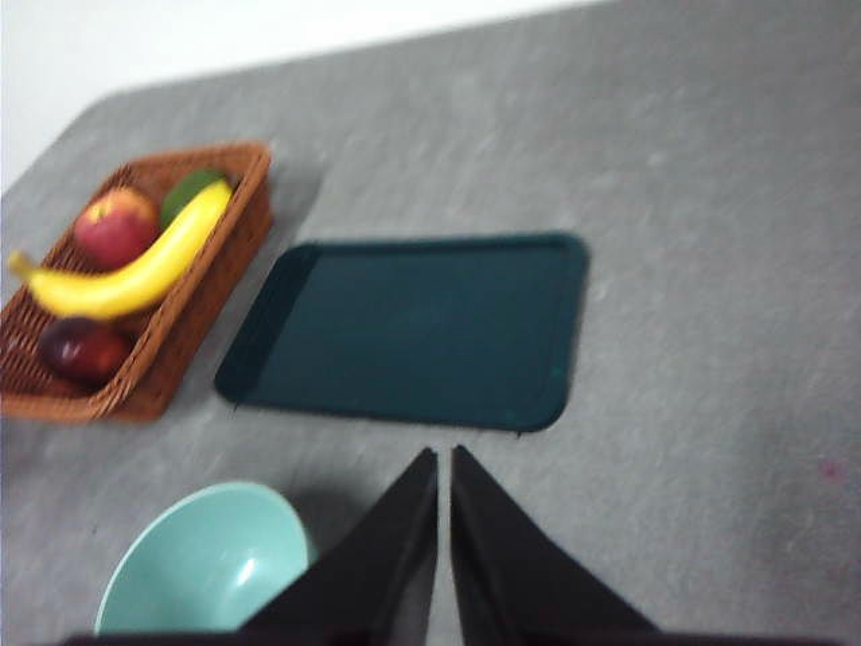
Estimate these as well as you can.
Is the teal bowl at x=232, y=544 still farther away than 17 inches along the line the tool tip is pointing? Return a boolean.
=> False
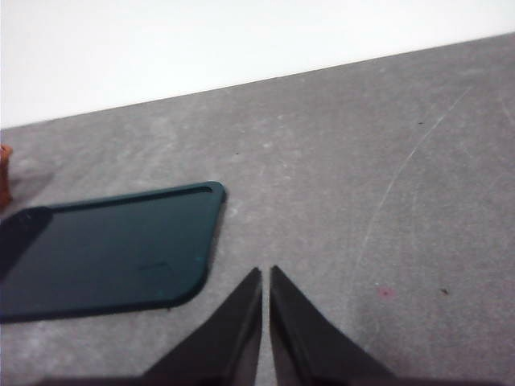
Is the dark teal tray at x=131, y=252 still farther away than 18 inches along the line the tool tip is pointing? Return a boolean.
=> False
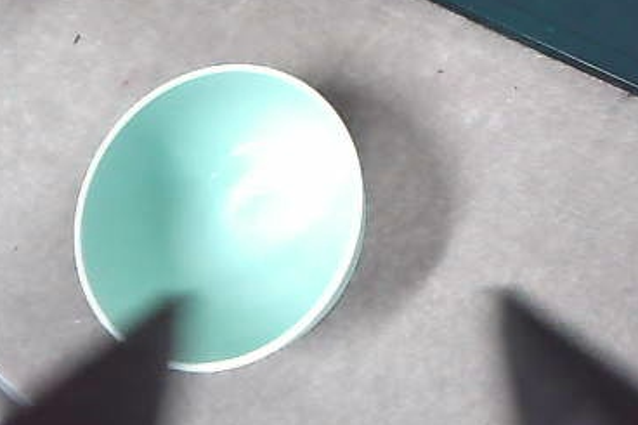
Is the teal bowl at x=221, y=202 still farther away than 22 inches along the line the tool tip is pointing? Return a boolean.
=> False
